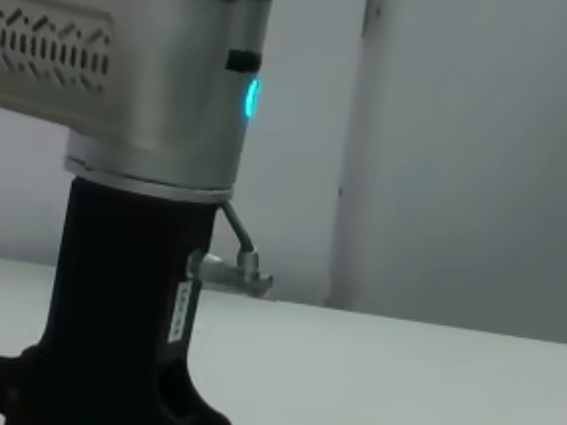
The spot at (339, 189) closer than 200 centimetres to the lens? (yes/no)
yes
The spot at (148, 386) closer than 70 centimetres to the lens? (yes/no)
yes
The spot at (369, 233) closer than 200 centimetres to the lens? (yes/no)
yes
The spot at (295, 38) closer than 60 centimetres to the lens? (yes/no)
no
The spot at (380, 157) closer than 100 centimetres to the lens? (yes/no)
yes
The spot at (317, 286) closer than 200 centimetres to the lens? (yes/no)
yes
